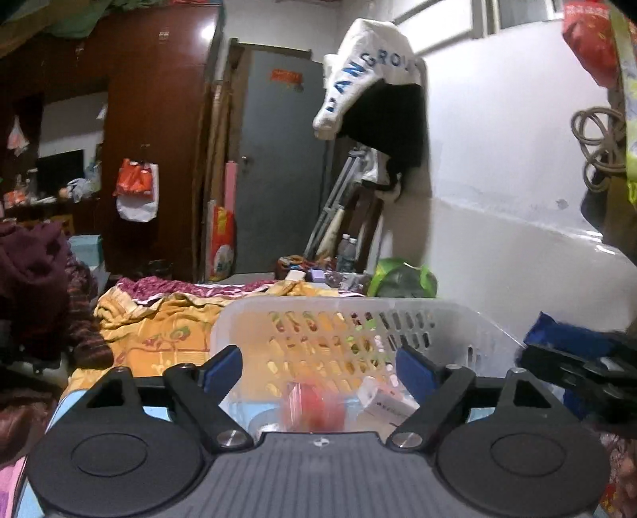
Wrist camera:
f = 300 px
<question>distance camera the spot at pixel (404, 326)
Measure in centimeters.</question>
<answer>About 32.0 cm.</answer>
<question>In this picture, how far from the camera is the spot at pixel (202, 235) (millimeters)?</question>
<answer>It's 2296 mm away.</answer>
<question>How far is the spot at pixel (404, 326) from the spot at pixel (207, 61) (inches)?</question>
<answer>Around 92.5 in.</answer>
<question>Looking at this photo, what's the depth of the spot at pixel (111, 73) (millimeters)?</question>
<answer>Estimated at 1413 mm.</answer>
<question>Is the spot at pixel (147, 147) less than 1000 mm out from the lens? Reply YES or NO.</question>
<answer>NO</answer>
